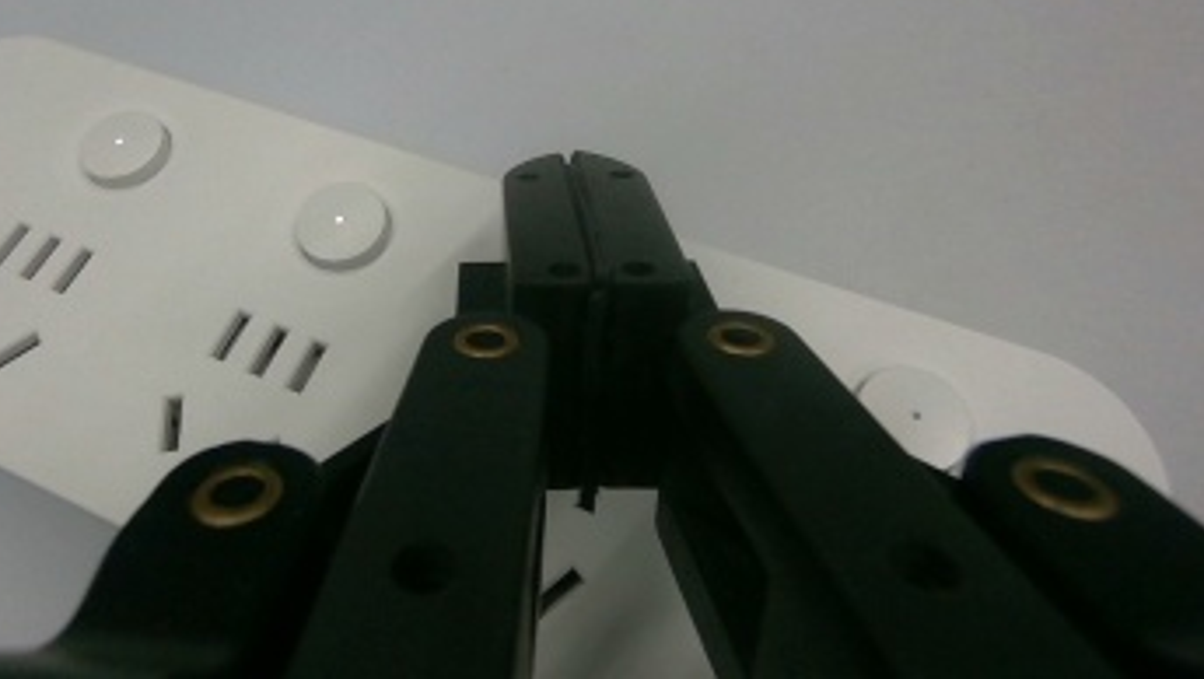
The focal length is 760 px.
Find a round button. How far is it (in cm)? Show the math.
Position in the image: (344, 215)
Edges: (295, 225), (390, 225)
Size in the image = 390 - 295 = 95 px
Actual size ~ 1.5 cm
Depth = focal length * actual size / size in the image = 760 * 1.5 / 95 = 12.0 cm
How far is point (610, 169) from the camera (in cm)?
10.8
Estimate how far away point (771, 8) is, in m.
0.18
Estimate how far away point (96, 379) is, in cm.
10.9
